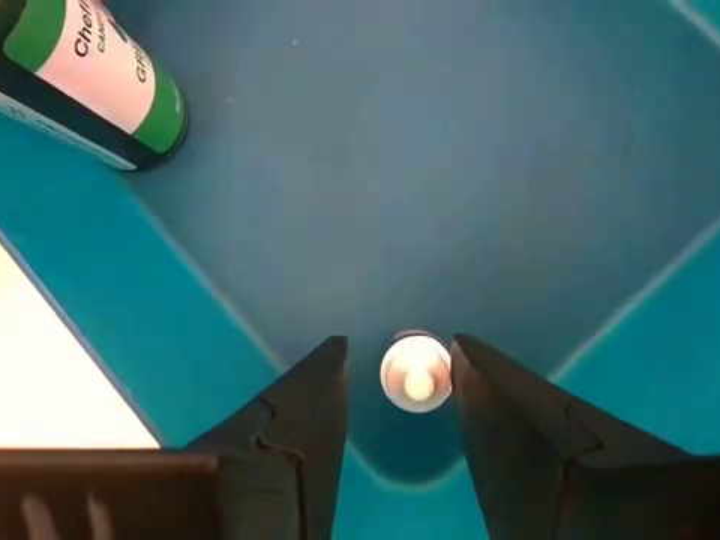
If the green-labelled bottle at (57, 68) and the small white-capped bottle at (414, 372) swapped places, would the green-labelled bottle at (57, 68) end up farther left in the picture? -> No.
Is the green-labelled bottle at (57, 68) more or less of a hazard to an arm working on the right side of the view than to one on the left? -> Less.
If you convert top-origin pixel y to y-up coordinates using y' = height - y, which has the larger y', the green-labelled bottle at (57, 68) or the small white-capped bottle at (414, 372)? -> The green-labelled bottle.
